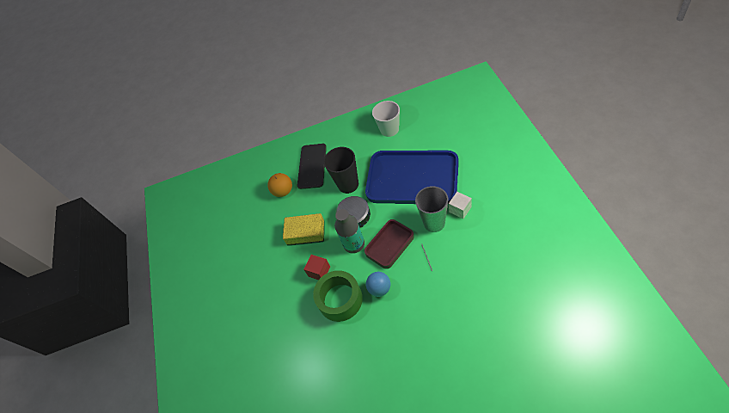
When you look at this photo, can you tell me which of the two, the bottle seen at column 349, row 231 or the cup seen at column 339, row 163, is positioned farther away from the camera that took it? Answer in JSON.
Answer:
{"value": "cup"}
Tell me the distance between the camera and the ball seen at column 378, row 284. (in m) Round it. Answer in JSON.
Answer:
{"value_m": 1.1}
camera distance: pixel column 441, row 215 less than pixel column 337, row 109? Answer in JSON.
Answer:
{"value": true}
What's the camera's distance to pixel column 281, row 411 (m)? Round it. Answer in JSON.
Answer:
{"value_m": 1.0}
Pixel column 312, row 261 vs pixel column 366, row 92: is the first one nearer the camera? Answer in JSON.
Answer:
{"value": true}
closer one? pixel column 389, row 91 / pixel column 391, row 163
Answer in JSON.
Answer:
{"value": "pixel column 391, row 163"}
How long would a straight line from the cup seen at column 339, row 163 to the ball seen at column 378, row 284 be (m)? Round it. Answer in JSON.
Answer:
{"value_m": 0.4}
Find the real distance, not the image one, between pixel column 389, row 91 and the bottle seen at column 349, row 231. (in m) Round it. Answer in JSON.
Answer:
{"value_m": 1.4}
